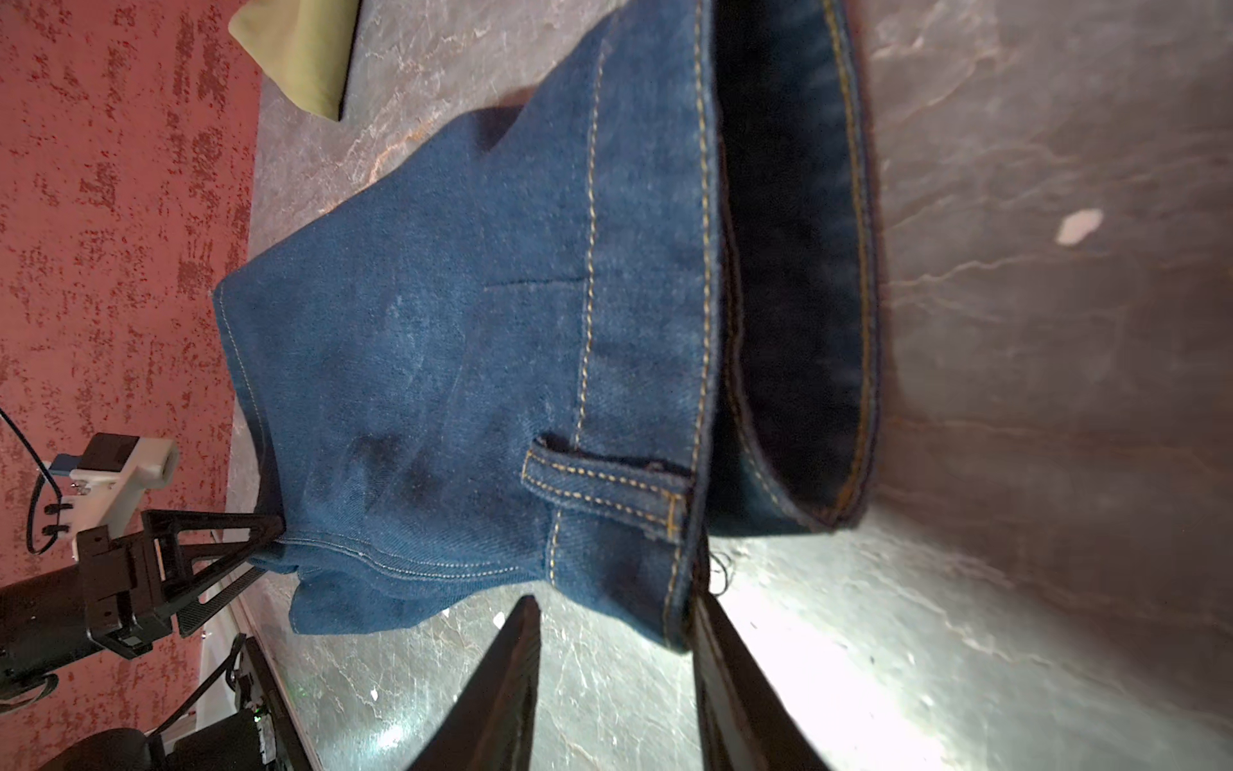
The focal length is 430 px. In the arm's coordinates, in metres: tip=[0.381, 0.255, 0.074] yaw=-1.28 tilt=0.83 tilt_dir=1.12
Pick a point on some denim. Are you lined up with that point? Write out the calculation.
Denim: at (554, 357)
Spot straight below the gripper: (628, 614)
Error right in the image ≈ -0.037 m
Error up in the image ≈ 0.058 m
Image right, in the arm's axes = (cos(yaw), sin(yaw)) = (cos(-1.28), sin(-1.28)) = (0.287, -0.958)
Image up, in the arm's axes = (-sin(yaw), cos(yaw)) = (0.958, 0.287)
Move = error right × image right + error up × image up = -0.037 × (0.287, -0.958) + 0.058 × (0.958, 0.287) = (0.045, 0.052) m
Target = tip + move = (0.381, 0.255) + (0.045, 0.052) = (0.426, 0.307) m
Length of the move = √(0.045² + 0.052²) = 0.069 m
Lined up (within 0.02 m)? 0.069 ≥ 0.02, so no
